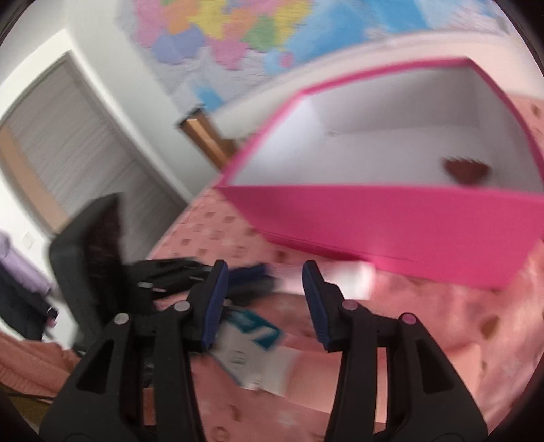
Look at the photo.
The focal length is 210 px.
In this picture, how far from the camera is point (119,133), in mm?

About 1091 millimetres.

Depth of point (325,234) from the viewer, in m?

About 0.167 metres.

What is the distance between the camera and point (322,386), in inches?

About 4.0 inches.

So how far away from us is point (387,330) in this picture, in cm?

About 6.1 centimetres.

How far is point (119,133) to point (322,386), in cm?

About 156.4 centimetres.

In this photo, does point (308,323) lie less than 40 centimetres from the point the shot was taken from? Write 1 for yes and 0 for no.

1

